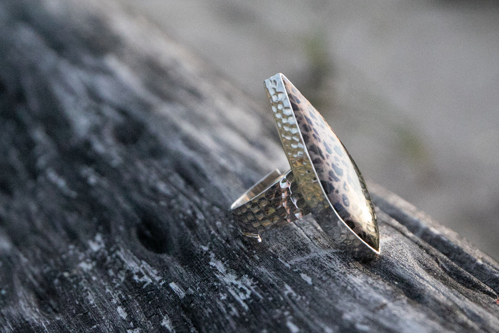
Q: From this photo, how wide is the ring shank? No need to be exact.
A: 1 cm
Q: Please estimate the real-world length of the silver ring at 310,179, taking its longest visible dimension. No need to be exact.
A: 4 cm
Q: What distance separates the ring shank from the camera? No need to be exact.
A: 12 cm
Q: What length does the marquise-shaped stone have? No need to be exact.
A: 4 cm
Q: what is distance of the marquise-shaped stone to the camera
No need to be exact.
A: 12 cm
